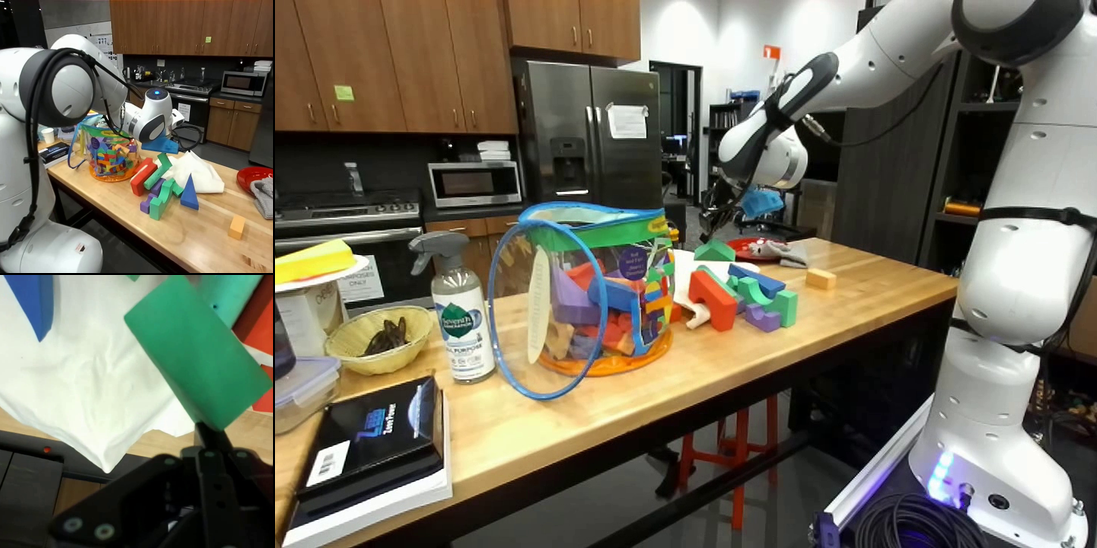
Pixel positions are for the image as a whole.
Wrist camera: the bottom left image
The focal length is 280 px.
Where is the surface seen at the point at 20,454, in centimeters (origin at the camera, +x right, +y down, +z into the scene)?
(-88.6, 32.9, 223.2)

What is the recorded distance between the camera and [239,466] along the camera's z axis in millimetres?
114

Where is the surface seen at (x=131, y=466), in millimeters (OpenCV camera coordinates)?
(-38, 478, 2418)

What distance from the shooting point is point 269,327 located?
0.181 meters

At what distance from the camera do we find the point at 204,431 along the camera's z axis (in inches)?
5.93

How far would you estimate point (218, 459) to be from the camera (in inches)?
4.69

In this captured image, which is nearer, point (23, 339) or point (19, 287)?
point (19, 287)

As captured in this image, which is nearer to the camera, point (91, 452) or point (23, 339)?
point (23, 339)

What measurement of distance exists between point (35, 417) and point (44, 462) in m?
2.044

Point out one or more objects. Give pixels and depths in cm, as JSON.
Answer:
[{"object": "triangular green block", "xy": [198, 350], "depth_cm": 14.0}]

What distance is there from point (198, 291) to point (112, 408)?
6.56 inches

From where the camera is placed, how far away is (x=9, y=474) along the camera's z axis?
6.924 ft

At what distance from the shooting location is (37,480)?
215.9cm

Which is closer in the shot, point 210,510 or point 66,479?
point 210,510

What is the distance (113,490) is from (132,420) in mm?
228

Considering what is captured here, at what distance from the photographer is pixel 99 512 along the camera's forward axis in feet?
0.294

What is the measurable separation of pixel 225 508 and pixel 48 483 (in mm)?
2263

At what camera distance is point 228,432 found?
428mm
